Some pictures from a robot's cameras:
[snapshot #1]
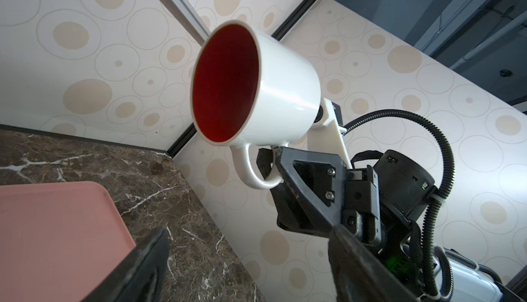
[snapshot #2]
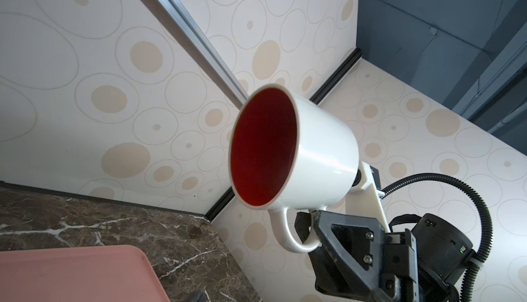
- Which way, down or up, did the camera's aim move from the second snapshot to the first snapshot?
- Down
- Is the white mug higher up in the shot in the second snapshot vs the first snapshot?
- No
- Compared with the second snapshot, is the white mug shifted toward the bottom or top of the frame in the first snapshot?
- Top
